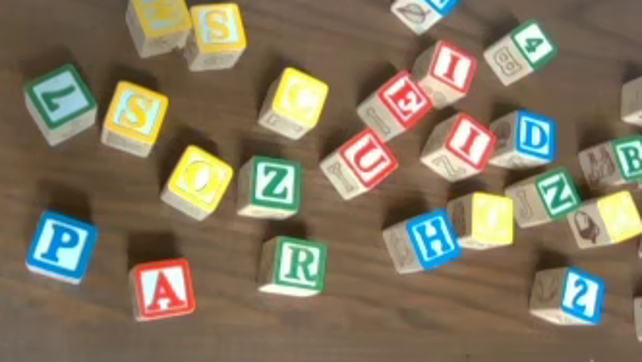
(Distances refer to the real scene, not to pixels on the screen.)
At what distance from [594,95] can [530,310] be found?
7.09 inches

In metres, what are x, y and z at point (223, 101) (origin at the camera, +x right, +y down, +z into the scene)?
(-0.063, -0.050, 0.396)

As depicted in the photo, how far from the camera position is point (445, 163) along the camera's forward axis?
0.429m

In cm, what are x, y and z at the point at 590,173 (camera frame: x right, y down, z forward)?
(19.2, -0.5, 48.8)

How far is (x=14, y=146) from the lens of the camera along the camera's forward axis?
33.9 cm

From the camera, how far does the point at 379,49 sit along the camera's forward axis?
451 mm

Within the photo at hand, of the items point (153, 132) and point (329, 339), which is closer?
point (153, 132)

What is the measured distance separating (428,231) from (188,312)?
153mm

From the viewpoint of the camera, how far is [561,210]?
1.441 ft

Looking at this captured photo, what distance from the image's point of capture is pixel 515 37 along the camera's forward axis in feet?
1.508

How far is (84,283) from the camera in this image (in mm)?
338

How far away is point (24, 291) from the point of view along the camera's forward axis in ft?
1.063

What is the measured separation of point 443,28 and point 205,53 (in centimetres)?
19.3

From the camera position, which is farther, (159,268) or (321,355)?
(321,355)

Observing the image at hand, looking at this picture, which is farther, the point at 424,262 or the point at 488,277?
the point at 488,277

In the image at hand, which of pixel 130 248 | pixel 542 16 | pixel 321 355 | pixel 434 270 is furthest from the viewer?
pixel 542 16

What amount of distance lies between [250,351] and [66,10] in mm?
235

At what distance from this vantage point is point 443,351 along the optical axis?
0.416 metres

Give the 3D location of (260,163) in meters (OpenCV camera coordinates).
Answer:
(-0.036, -0.010, 0.364)

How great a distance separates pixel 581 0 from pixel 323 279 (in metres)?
0.332

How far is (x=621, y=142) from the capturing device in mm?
475

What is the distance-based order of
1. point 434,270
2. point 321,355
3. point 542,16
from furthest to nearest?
point 542,16 > point 434,270 > point 321,355

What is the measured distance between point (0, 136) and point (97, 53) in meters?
0.078
